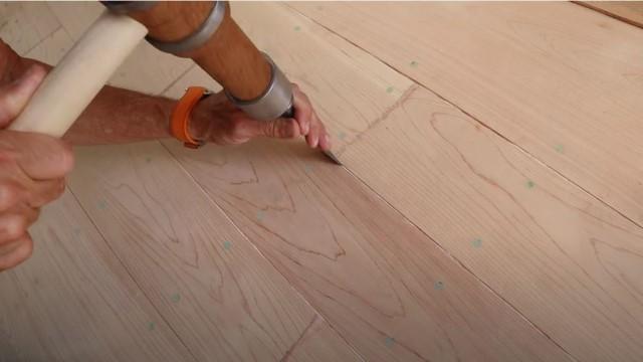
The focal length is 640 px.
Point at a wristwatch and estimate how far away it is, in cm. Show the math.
Pixel: (186, 116)
Edge pixels: (183, 144), (193, 86)
Apparent size = √((193 - 183)² + (144 - 86)²) = 59 px
Actual size ≈ 6.5 cm
Depth = focal length · actual size / apparent size = 640 · 6.5 / 59 = 70.5 cm
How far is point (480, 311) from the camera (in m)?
0.652
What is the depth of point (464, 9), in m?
0.802
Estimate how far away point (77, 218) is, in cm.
78.9
